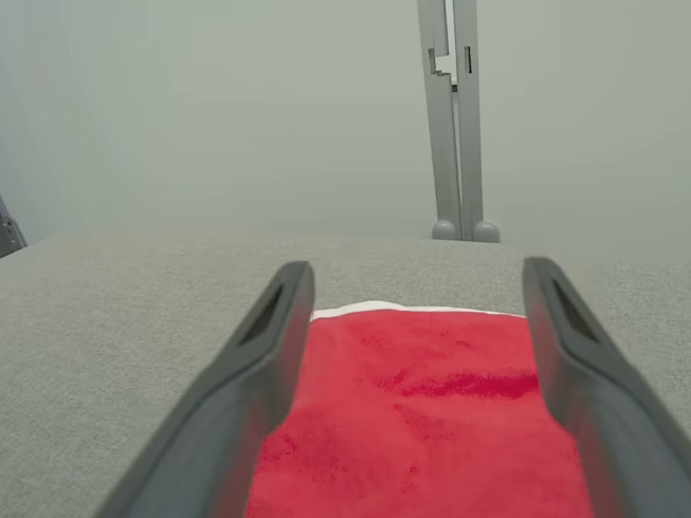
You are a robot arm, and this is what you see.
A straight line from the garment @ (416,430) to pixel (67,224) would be 117 cm long.
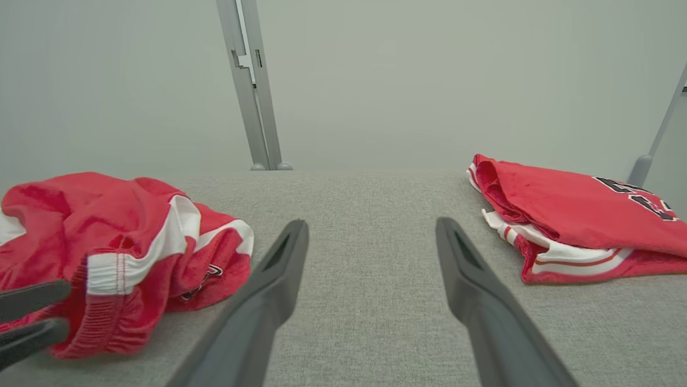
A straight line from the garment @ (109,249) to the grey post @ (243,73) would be 62 cm long.
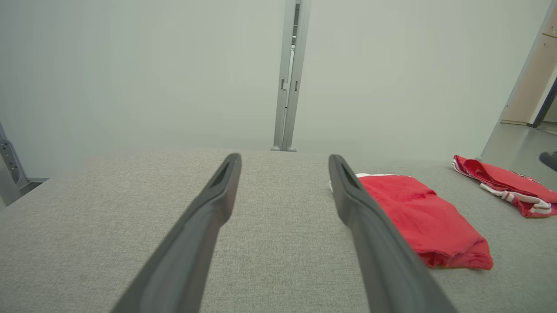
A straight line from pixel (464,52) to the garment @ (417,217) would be 86 cm long.
